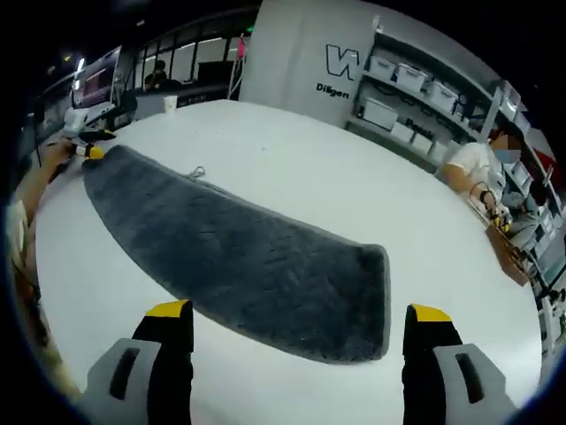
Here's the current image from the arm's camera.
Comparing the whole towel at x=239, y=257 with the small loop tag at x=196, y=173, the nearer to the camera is the whole towel.
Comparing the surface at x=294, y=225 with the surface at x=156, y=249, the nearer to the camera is the surface at x=156, y=249.
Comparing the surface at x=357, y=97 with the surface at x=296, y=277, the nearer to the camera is the surface at x=296, y=277.
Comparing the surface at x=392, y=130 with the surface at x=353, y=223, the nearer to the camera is the surface at x=353, y=223.
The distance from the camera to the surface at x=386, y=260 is 0.220 metres.
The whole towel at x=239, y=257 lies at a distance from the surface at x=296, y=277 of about 0.072 metres.
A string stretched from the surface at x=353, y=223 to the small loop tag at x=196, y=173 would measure 0.311 metres.
